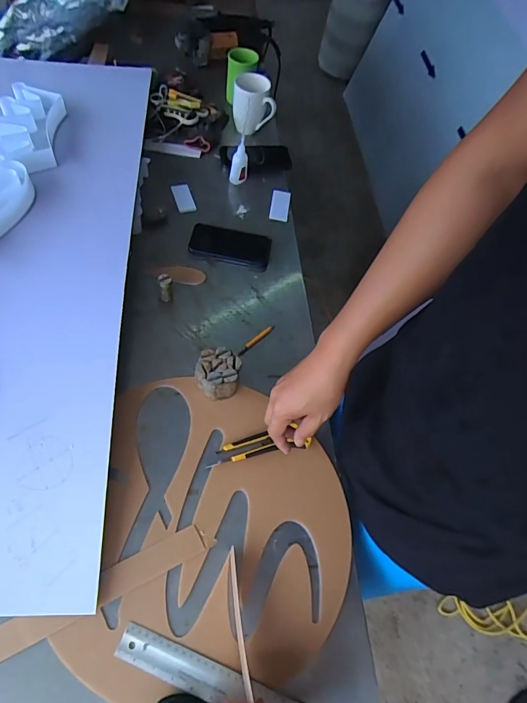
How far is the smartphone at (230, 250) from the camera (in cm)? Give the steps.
Edge pixels: (190, 236), (270, 255)
True size across the line of sight: about 16.6 cm
Size in the image = sqrt((270 - 190)^2 + (255 - 236)^2) = 82 px
Focal length: about 410 px
Distance = focal length * true size / size in the image = 410 * 16.6 / 82 = 83.0 cm
